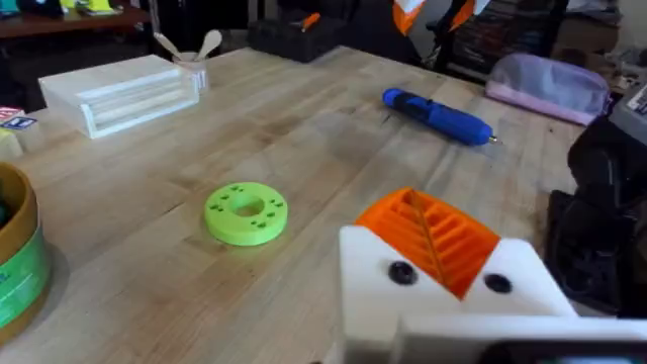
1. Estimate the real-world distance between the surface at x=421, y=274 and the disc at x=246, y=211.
33.1 cm
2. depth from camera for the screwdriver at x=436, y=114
64.0 cm
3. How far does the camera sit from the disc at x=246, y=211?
41.9 cm
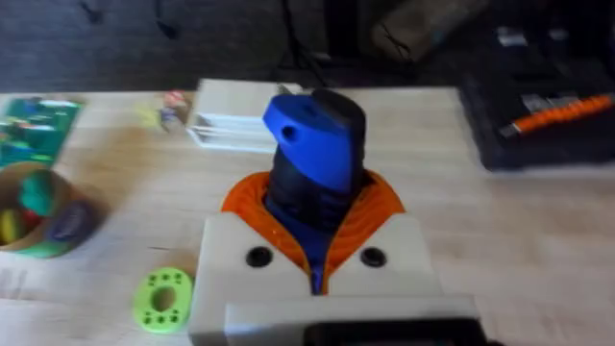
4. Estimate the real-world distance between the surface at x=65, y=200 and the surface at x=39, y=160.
20.5 cm
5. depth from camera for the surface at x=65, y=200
54.6 cm
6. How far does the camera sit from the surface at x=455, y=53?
201.5 cm
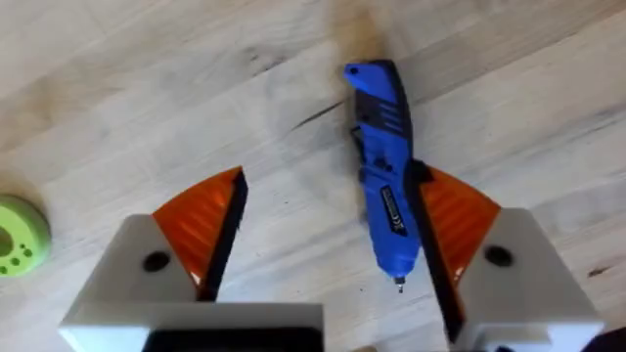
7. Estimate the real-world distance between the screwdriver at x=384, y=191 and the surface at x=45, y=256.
37.0 cm
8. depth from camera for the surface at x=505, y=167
35.4 cm
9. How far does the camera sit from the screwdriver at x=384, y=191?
32.0 cm
